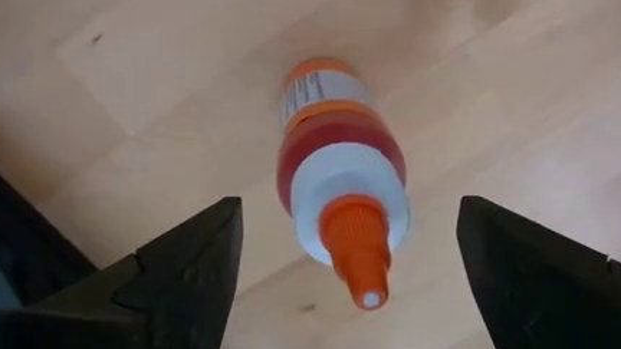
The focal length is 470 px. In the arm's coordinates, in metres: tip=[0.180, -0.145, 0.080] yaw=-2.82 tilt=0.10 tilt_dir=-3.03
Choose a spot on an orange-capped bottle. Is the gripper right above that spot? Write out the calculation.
Orange-capped bottle: pixel (335, 165)
Spot straight below the gripper: (336, 216)
Gap right in the picture: about 0.000 m
Gap up in the picture: about 0.010 m
Picture right, in the arm's axes = (cos(yaw), sin(yaw)) = (cos(-2.82), sin(-2.82)) = (-0.949, -0.316)
Picture up, in the arm's axes = (-sin(yaw), cos(yaw)) = (0.316, -0.949)
Move = gap right * picture right + gap up * picture up = 0.000 * (-0.949, -0.316) + 0.010 * (0.316, -0.949) = (0.003, -0.009) m
Goal = tip + move = (0.180, -0.145) + (0.003, -0.009) = (0.183, -0.154) m
Distance to move = sqrt(0.003^2 + (-0.009)^2) = 0.009 m
Lined up (within 0.02 m)? 0.009 < 0.02, so yes
